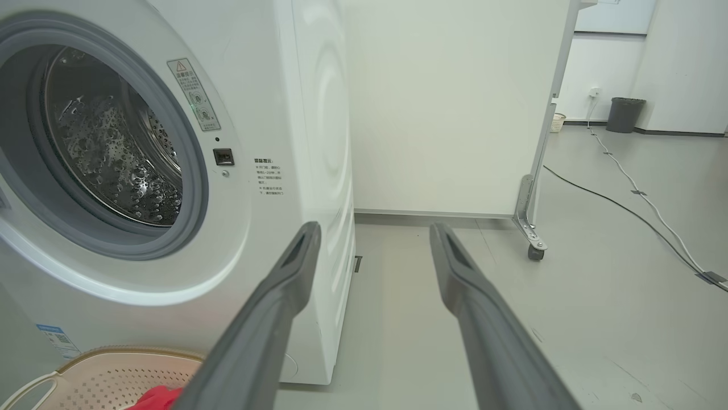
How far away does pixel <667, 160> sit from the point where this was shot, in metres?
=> 1.715
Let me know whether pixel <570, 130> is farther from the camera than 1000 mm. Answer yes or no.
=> Yes.
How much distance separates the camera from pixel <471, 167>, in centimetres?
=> 92.8
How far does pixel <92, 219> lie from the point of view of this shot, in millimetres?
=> 431
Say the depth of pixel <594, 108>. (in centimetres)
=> 263.8
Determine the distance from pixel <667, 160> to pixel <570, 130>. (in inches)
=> 32.6
